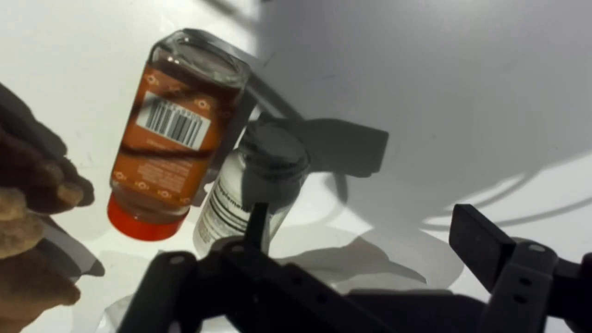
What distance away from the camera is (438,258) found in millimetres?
271

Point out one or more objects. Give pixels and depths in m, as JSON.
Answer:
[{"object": "spice bottle", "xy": [171, 133], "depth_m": 0.155}, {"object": "white bottle", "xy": [226, 194], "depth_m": 0.176}]

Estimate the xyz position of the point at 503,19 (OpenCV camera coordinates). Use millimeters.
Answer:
(105, -77, 175)

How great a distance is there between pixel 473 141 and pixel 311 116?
105 millimetres

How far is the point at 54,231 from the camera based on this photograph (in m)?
0.242

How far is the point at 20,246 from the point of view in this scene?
0.185 metres

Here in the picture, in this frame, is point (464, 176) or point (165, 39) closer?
point (165, 39)

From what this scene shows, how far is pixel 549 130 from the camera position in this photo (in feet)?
0.693

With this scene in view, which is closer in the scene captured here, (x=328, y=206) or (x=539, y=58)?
(x=539, y=58)

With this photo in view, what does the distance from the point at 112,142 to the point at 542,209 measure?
0.971 feet

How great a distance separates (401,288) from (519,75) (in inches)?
6.82

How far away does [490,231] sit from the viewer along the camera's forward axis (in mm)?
129

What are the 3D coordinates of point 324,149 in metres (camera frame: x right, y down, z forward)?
(0.016, -0.013, 0.213)

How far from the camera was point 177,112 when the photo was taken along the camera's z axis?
15.0cm

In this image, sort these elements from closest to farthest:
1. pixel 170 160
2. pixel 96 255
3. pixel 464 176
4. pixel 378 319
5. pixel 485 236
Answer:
pixel 378 319 < pixel 485 236 < pixel 170 160 < pixel 464 176 < pixel 96 255

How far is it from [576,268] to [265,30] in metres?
0.163

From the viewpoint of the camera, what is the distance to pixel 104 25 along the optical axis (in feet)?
0.561

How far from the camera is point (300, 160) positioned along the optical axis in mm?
177
